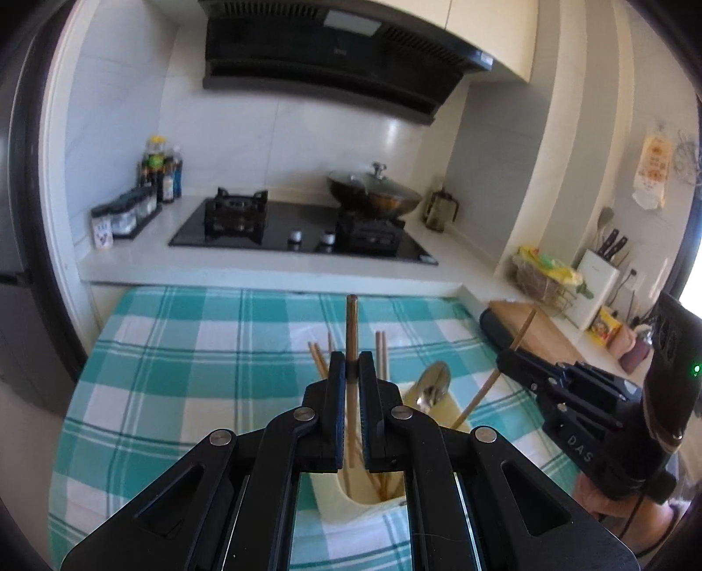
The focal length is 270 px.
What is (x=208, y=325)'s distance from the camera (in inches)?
17.95

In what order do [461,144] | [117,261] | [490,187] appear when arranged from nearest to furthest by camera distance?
1. [117,261]
2. [490,187]
3. [461,144]

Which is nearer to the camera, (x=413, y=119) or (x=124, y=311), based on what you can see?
(x=124, y=311)

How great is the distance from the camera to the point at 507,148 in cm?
75.4

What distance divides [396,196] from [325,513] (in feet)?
2.394

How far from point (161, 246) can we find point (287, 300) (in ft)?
1.145

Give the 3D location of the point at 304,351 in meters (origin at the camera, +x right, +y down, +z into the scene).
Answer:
(-0.078, 0.107, 0.467)

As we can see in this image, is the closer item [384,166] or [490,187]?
[384,166]

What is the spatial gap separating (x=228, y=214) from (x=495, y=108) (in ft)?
3.412

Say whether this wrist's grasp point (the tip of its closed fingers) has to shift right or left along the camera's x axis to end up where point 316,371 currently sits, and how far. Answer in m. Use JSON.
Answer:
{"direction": "left", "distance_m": 0.053}

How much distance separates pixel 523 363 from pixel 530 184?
2.685 feet

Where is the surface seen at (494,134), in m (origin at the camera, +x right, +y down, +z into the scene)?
(0.557, -0.598, 0.805)

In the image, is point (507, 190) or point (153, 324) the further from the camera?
point (507, 190)

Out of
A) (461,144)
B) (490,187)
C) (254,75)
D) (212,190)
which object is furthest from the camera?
(461,144)

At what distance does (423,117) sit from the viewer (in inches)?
34.10

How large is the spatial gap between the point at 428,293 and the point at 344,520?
22.98 inches

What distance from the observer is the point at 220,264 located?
1.755 feet

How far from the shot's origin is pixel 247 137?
2.782 ft

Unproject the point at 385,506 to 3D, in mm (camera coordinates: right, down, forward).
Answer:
(31, 183, 175)

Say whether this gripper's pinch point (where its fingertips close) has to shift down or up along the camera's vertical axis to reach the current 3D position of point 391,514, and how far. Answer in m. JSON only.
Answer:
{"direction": "down", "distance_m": 0.244}

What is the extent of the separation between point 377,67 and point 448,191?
63.0 cm

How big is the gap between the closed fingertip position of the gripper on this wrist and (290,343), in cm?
36.5

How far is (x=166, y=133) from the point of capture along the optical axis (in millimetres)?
726

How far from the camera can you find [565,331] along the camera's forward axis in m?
0.622

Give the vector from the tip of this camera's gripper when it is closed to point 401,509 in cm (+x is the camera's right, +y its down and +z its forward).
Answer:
(6.7, 24.2, 12.6)

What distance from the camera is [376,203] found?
2.376 feet

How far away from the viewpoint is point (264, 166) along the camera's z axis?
0.932m
